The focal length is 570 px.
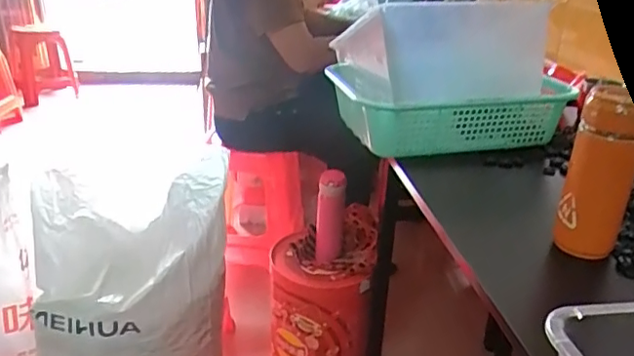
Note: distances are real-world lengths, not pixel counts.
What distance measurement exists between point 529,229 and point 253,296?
0.89 meters

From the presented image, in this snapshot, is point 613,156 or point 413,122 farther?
point 413,122

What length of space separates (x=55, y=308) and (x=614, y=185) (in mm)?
780

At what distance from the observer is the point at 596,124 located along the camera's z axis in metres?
0.63

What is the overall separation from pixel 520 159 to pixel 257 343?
922 millimetres

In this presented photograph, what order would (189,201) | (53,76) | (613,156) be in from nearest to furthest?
1. (613,156)
2. (189,201)
3. (53,76)

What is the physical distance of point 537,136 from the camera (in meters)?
0.95

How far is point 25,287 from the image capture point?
3.290 ft

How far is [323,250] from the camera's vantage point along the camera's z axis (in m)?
1.33

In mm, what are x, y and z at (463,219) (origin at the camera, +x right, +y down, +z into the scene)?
(249, 71, 972)

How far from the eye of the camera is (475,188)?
943 millimetres

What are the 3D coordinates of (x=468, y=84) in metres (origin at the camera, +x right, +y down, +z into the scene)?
(0.271, -0.167, 1.025)

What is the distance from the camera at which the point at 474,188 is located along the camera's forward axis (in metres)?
0.94

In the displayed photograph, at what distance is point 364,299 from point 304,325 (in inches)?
5.68

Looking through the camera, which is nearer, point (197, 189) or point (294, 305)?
point (197, 189)

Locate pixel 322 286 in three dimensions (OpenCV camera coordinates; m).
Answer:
(0.012, 0.239, 1.266)

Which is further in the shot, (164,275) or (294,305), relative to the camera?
(294,305)

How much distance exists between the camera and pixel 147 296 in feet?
2.83

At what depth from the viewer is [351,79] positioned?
108.5 cm

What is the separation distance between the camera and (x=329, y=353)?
1.28 meters

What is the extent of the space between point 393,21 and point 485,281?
503 millimetres

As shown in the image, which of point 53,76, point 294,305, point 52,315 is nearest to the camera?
point 52,315

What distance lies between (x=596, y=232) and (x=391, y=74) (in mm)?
407
